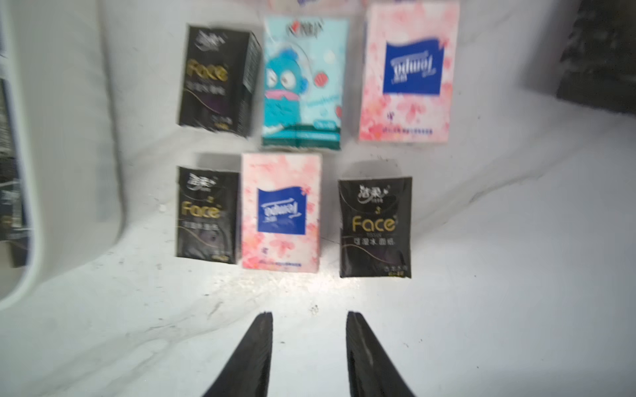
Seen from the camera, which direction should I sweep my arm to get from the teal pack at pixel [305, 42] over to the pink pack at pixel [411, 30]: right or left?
Right
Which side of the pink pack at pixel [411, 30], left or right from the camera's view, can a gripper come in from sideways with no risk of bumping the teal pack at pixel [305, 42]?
Right
